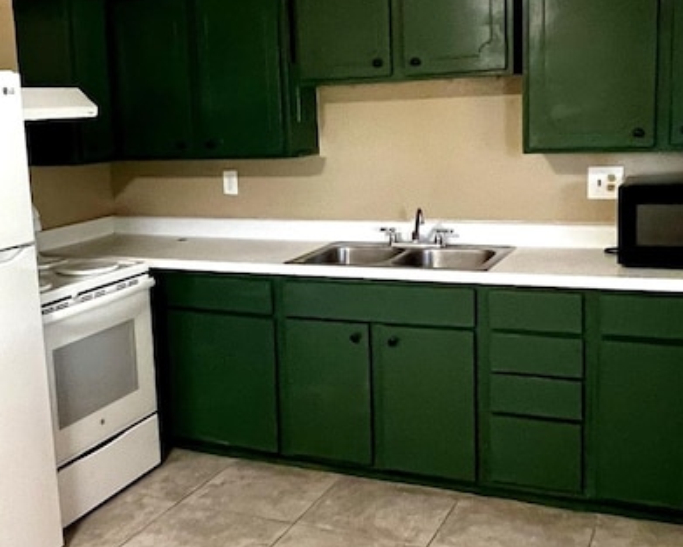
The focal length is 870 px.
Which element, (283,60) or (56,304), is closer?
(56,304)

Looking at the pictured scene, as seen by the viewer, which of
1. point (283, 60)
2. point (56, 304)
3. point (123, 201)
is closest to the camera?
point (56, 304)

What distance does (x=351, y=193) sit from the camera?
12.4 ft

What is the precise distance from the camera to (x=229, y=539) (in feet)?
10.0

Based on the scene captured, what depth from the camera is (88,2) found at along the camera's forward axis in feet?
11.8

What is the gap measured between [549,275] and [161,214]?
1.94m

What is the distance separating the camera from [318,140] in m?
3.78

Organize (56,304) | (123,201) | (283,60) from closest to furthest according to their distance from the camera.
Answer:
(56,304) → (283,60) → (123,201)

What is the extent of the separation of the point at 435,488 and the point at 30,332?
162 cm

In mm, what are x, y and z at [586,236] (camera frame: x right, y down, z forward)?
(926, -144, 3424)

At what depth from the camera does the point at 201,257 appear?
139 inches

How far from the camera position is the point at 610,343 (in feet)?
9.83

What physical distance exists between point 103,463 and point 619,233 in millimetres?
2025

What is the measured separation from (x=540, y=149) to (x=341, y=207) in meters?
0.96

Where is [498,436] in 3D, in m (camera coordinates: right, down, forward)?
(0.55, 0.57, 3.21)

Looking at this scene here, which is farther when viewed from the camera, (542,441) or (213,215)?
(213,215)

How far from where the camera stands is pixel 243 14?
3.48 m

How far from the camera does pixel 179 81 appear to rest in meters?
3.64

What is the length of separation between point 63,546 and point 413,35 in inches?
86.9

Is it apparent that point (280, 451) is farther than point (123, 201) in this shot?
No

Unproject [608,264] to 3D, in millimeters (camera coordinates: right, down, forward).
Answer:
(924, -35, 3140)

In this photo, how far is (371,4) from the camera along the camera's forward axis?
3.30m

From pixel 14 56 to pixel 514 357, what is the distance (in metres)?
2.39
